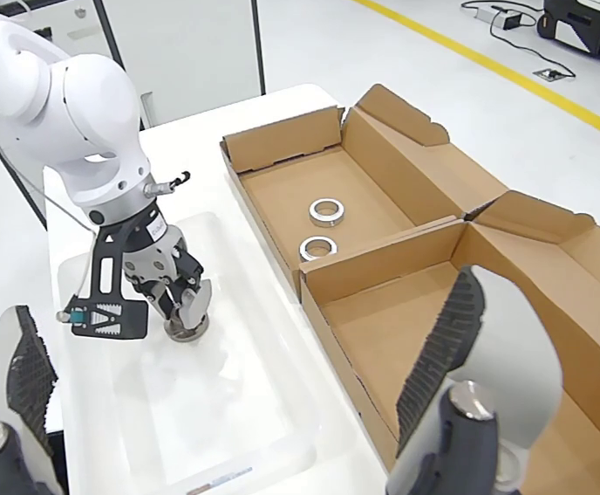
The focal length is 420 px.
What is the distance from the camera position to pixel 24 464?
0.068 m

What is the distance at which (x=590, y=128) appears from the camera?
1.966 metres

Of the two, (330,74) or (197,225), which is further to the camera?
(330,74)

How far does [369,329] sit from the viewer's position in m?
0.495

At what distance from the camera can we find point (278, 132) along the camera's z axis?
0.712m

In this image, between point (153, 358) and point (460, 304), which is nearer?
point (460, 304)

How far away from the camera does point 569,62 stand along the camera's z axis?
2388 millimetres

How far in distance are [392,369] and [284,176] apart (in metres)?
0.379

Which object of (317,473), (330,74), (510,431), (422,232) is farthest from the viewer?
(330,74)

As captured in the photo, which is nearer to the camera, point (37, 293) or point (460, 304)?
point (460, 304)

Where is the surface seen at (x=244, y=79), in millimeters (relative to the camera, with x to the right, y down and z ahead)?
(-164, -461, 1179)

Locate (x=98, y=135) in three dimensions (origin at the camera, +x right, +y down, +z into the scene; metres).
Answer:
(-0.159, -0.088, 0.319)

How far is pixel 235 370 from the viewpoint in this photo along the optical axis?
46.1 centimetres

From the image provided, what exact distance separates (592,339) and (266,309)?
0.338 metres

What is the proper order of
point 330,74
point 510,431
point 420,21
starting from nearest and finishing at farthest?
point 510,431
point 330,74
point 420,21

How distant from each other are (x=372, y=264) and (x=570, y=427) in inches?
10.10

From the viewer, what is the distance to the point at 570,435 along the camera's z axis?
0.403m

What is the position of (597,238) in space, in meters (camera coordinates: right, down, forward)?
(0.417, -0.012, 0.623)

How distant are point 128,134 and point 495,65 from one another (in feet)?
8.332

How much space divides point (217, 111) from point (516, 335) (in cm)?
86.4

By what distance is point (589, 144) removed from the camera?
188.6 cm

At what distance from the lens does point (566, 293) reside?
479 mm

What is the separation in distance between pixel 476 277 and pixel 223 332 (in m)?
0.431
